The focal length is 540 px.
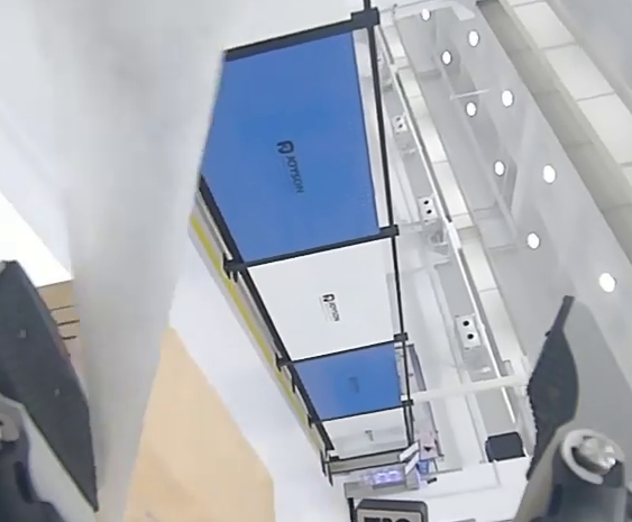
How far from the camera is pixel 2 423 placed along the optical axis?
0.241 feet

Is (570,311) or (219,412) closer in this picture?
(570,311)

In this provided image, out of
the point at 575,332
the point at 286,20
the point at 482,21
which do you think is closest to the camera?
the point at 575,332

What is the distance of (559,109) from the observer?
21.332ft

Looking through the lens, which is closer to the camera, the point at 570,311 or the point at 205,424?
the point at 570,311

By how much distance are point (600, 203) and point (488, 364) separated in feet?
7.254

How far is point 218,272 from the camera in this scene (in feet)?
10.565

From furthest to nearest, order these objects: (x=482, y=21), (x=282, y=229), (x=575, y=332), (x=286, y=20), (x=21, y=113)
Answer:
(x=482, y=21), (x=282, y=229), (x=286, y=20), (x=21, y=113), (x=575, y=332)

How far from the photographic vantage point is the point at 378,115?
8.903ft

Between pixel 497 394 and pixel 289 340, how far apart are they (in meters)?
3.518

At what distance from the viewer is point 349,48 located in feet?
8.033

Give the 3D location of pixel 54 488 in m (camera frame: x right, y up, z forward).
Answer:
(-0.038, -0.033, 0.074)

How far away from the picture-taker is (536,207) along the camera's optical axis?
683.2 centimetres

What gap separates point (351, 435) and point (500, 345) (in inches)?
95.08

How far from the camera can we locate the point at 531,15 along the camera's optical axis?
21.684 ft

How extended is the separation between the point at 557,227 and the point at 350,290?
3929 millimetres

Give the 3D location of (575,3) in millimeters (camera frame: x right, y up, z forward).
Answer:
(2996, 2980, 6283)

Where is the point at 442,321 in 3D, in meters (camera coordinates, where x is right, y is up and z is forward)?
(1.511, -0.722, 6.418)

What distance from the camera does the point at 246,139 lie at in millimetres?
2762

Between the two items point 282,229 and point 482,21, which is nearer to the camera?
point 282,229

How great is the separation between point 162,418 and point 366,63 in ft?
8.064

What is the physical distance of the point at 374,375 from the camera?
4584 millimetres

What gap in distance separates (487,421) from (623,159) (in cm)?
325.3
